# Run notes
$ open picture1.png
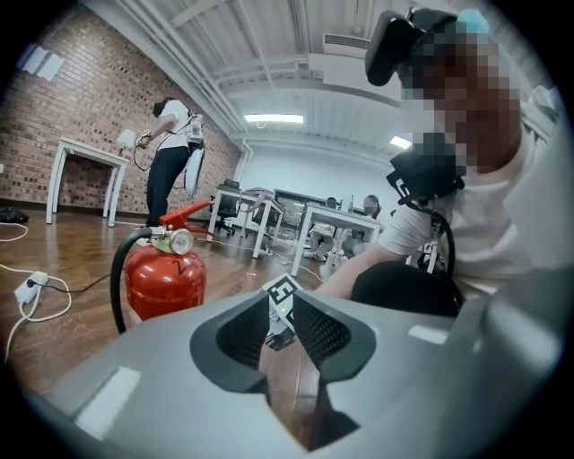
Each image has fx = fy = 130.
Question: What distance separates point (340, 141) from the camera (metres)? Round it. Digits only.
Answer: 2.4

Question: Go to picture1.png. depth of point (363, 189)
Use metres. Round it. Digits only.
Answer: 2.6

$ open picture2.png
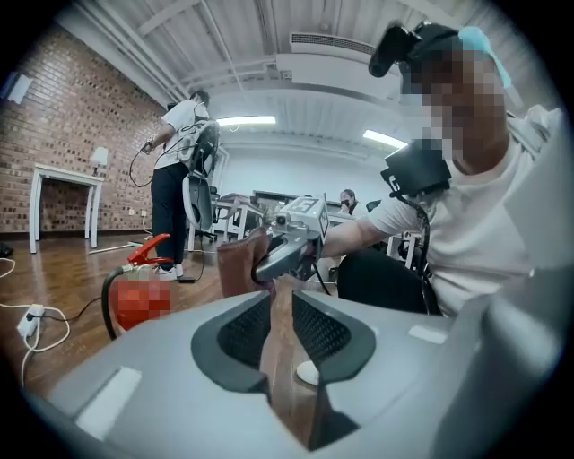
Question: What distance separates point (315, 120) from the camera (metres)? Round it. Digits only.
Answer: 2.1

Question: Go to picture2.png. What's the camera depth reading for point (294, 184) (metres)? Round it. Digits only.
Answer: 2.9

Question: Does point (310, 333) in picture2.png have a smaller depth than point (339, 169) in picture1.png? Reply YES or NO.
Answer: YES.

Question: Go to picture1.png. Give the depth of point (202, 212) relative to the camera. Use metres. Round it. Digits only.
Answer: 2.5

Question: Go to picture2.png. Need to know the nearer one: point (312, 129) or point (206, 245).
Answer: point (206, 245)

